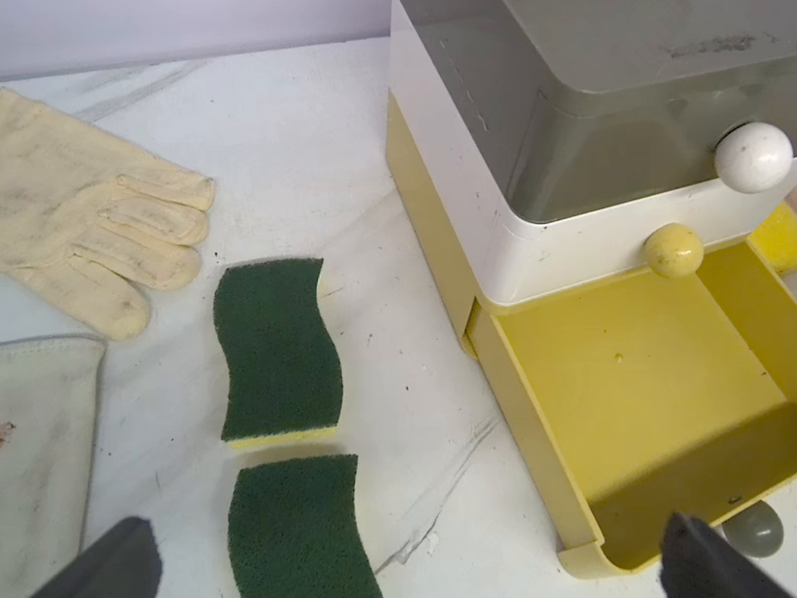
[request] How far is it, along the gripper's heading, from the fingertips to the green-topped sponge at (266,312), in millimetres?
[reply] Roughly 225 millimetres.
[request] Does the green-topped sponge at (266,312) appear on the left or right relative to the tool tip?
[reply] For the green-topped sponge at (266,312), it's left.
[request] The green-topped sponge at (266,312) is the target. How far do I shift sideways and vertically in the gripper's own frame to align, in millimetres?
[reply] You'd move 97 millimetres left and 100 millimetres down.
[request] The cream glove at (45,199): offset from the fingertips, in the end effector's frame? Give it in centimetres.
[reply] It's 28.0 centimetres left, 5.8 centimetres down and 30.7 centimetres forward in the gripper's frame.
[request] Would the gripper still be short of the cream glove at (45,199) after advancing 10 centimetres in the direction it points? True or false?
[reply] True
